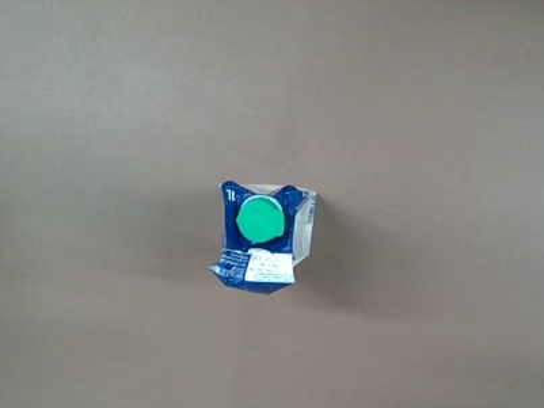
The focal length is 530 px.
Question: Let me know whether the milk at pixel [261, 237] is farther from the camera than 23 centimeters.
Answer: Yes

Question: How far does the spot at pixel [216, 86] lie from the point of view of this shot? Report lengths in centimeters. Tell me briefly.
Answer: I'd say 58.1 centimeters.

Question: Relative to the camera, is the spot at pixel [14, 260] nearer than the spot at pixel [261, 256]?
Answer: No

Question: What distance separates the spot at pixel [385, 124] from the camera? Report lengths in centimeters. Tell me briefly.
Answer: Approximately 55.8 centimeters.

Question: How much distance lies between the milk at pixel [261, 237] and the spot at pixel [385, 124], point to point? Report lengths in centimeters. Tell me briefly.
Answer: Straight line: 24.5 centimeters.

